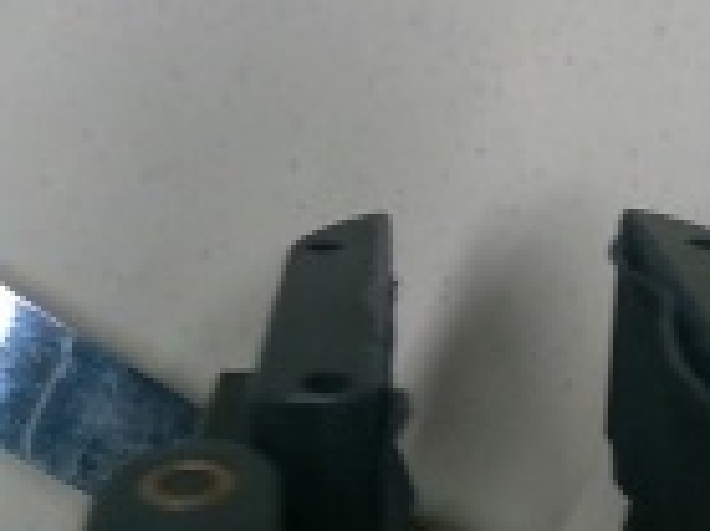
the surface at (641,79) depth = 12 cm.
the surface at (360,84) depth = 12 cm.
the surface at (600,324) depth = 12 cm.
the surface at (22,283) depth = 12 cm.
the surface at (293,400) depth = 8 cm.
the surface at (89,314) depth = 12 cm.
